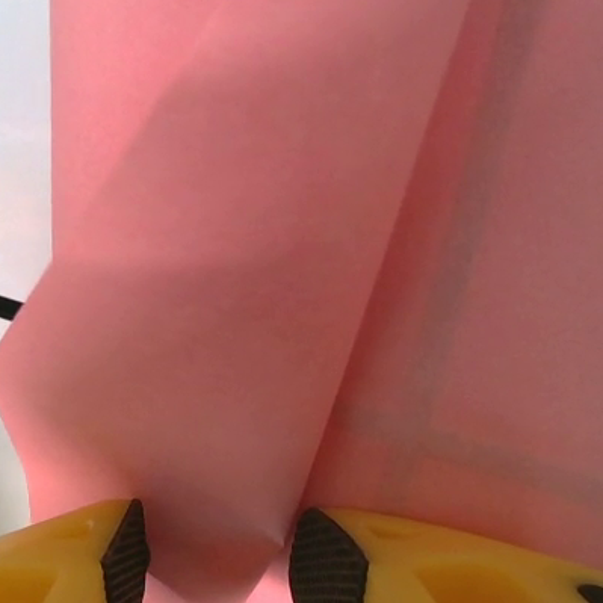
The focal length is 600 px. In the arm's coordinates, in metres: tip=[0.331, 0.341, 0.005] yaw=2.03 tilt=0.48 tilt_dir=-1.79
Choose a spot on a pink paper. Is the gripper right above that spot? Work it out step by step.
Pink paper: pixel (381, 188)
Going straight down, the gripper lands at: (234, 527)
Error right in the image ≈ 0.023 m
Error up in the image ≈ 0.051 m
Image right, in the arm's axes = (cos(yaw), sin(yaw)) = (cos(2.03), sin(2.03)) = (-0.443, 0.896)
Image up, in the arm's axes = (-sin(yaw), cos(yaw)) = (-0.896, -0.443)
Move = error right × image right + error up × image up = 0.023 × (-0.443, 0.896) + 0.051 × (-0.896, -0.443) = (-0.056, -0.002) m
Target = tip + move = (0.331, 0.341) + (-0.056, -0.002) = (0.275, 0.339) m
Distance to move = √((-0.056)² + (-0.002)²) = 0.056 m
Lined up (within 0.02 m)? 0.056 ≥ 0.02, so no
